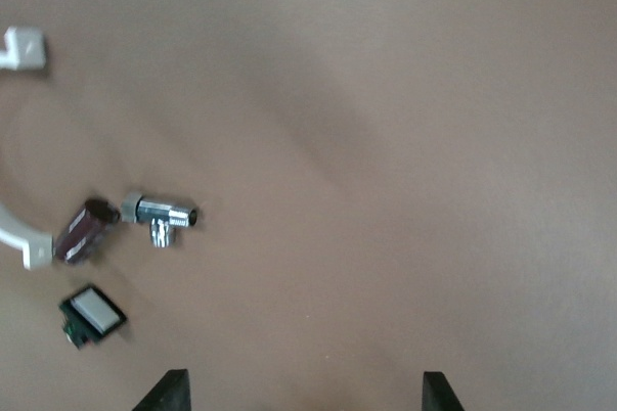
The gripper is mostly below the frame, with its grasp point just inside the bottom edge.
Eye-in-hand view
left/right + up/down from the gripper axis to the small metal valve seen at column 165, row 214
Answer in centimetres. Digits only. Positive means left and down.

(+12.4, -7.2)

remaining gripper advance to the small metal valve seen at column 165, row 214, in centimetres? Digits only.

16.2

